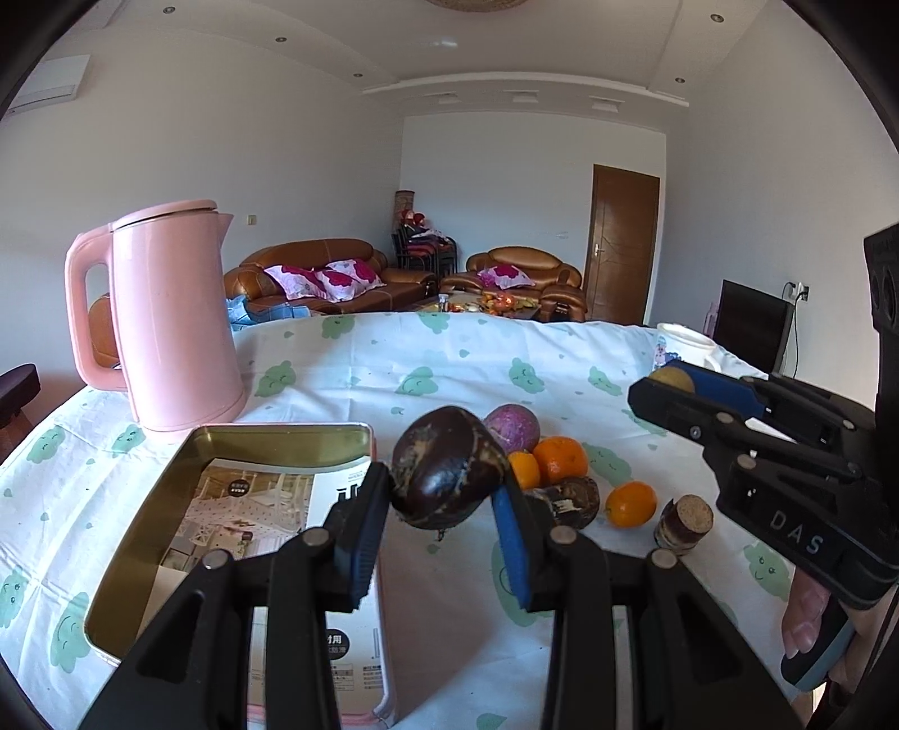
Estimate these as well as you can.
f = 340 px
If x increases rightward in the image, is the image x of the tall pink kettle minus the image x of the dark purple wrinkled fruit at (448, 465) negative or positive?
Answer:
negative
If depth keying removed only the more distant of the dark purple wrinkled fruit at (448, 465) and the tall pink kettle, would the tall pink kettle disappear from the picture?
Answer:
yes
Would the camera flash's light be stronger by the time it reached the dark purple wrinkled fruit at (448, 465) than at the tall pink kettle?
Answer:
yes
Would it be a mistake to describe the tall pink kettle as being to the left of the dark purple wrinkled fruit at (448, 465) in this photo?
Answer:
no
